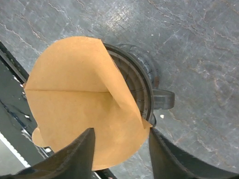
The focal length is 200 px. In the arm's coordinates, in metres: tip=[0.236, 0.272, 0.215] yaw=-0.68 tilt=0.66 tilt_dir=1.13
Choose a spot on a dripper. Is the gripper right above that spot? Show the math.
Dripper: at (138, 77)
Going straight down, the gripper lands at: (123, 128)
Offset right in the picture: about 0.009 m
Offset up in the picture: about 0.040 m
Picture right, in the arm's axes = (cos(yaw), sin(yaw)) = (cos(-0.68), sin(-0.68)) = (0.778, -0.629)
Picture up, in the arm's axes = (-sin(yaw), cos(yaw)) = (0.629, 0.778)
Move = offset right * picture right + offset up * picture up = 0.009 * (0.778, -0.629) + 0.040 * (0.629, 0.778) = (0.032, 0.025) m
Target = tip + move = (0.236, 0.272) + (0.032, 0.025) = (0.268, 0.297) m
Length of the move = sqrt(0.032^2 + 0.025^2) = 0.041 m
Lined up (within 0.02 m)? 0.041 >= 0.02, so no
